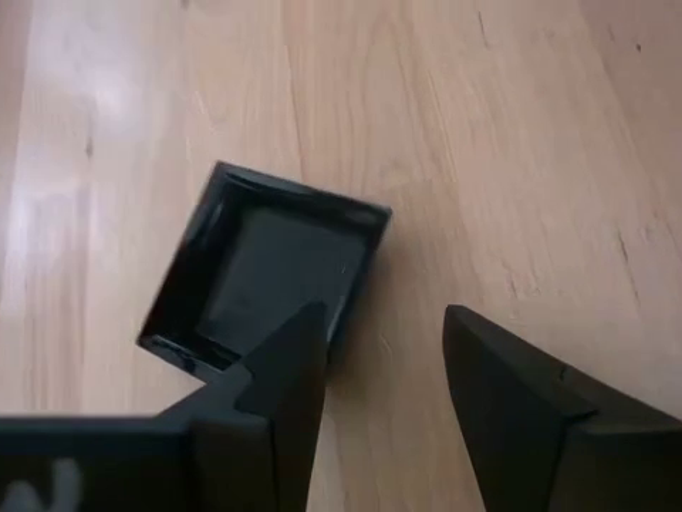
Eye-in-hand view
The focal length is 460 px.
Input: Quick one: depth of point <320, 438>? Use inches. Roughly is fine. Format: JSON
Output: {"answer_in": 5}
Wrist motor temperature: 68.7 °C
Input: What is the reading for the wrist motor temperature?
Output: The wrist motor temperature is 68.7 °C.
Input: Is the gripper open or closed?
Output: The gripper is open, with a gap between its fingers.
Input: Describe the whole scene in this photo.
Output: A shallow, black, four-sided dish sits on a light wooden surface with visible grain. Two dark gripper fingers reach in from the bottom of the view. Nothing else is resting on the surface.
Input: camera to the plate near <344, 307> distance pls
Use inches. Roughly is fine. Format: JSON
Output: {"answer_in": 5}
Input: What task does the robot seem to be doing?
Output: It may be reaching for something on the surface, though one photo isn't enough to be sure.
Input: Estimate, in the real 3D scene, the distance from point <415, 171> to point <320, 438>. Use inches. Roughly is fine. Format: JSON
Output: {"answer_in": 3}
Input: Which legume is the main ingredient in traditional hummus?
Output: Chickpeas
